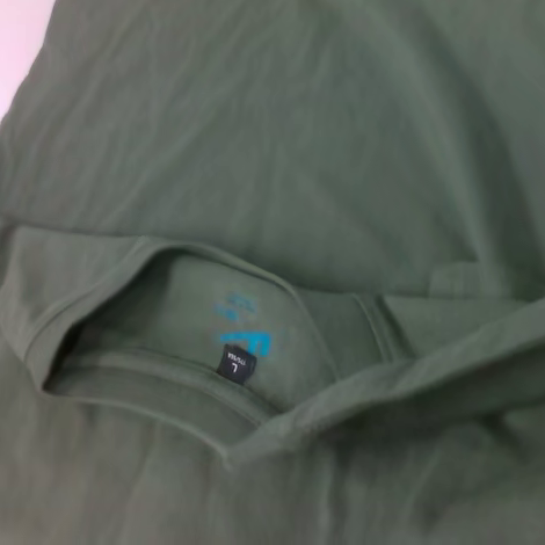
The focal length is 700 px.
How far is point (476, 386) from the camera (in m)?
0.253
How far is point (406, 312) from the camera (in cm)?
28.4
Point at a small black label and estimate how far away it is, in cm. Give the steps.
Pixel: (238, 364)
Endpoints: (228, 379), (243, 350)
Size in the image = √((243 − 228)² + (379 − 350)²) = 33 px
Physical size ≈ 1.4 cm
Depth = focal length × physical size ÷ size in the image = 700 × 1.4 ÷ 33 = 29.7 cm
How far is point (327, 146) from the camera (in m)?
0.350
